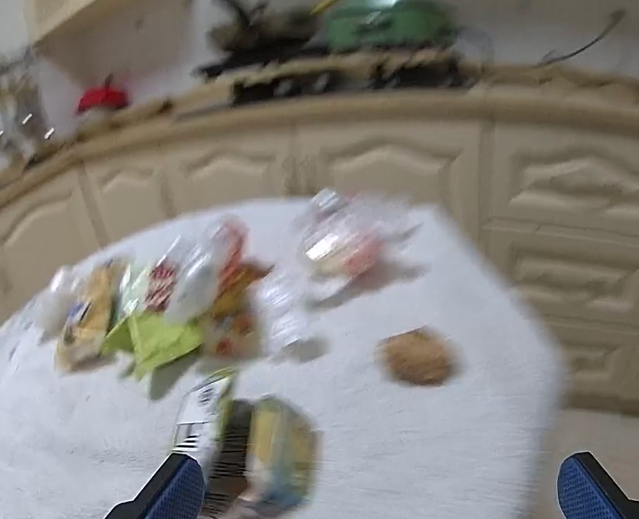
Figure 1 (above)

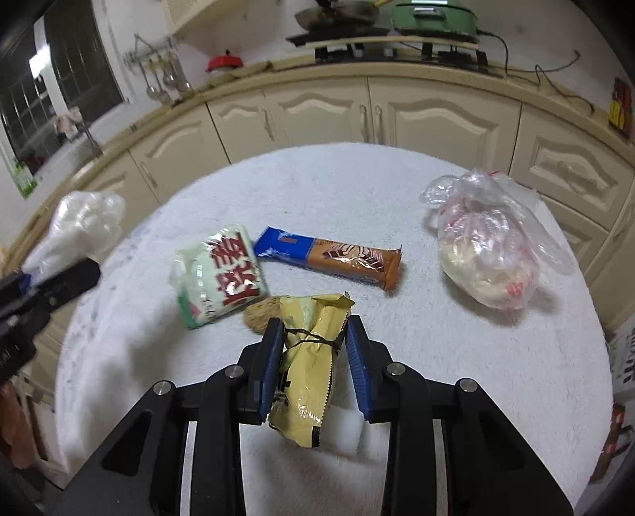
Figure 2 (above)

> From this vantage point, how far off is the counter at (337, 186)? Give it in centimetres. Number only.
23.3
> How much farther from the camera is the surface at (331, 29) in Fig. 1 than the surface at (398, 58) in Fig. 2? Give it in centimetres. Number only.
39.0
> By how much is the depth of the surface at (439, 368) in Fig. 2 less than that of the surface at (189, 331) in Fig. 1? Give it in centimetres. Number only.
17.8
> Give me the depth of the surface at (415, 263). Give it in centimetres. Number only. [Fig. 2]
15.6
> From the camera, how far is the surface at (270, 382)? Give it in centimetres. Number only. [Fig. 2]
7.9
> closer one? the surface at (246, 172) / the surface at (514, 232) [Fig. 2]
surface at (514, 232)
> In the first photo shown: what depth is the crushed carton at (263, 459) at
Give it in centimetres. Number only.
17.9
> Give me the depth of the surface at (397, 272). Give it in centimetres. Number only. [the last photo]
14.2
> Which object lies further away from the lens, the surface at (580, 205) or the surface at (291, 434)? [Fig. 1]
surface at (580, 205)
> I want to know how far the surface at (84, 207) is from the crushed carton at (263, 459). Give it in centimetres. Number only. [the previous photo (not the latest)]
133.8
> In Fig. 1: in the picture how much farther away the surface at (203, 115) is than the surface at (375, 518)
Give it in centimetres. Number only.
83.1
